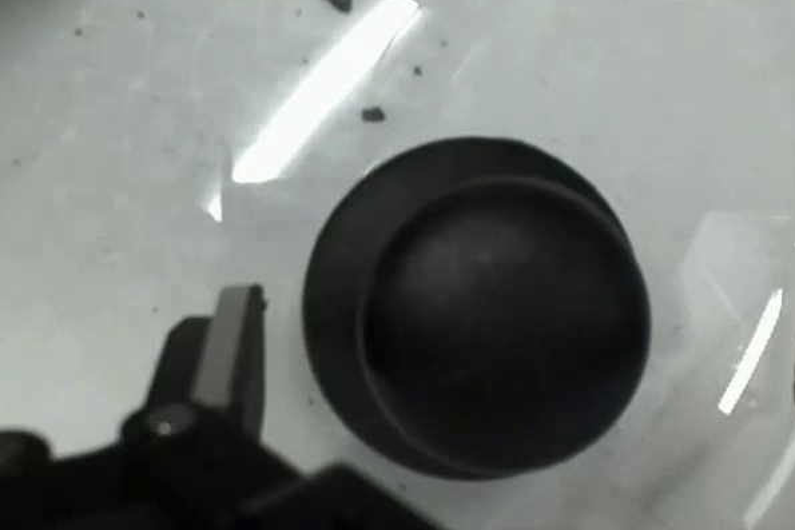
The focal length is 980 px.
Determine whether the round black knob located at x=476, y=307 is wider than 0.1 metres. Nope
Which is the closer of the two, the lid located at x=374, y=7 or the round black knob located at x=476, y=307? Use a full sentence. Of the lid located at x=374, y=7 and the round black knob located at x=476, y=307, the one in front from the camera's view is the round black knob.
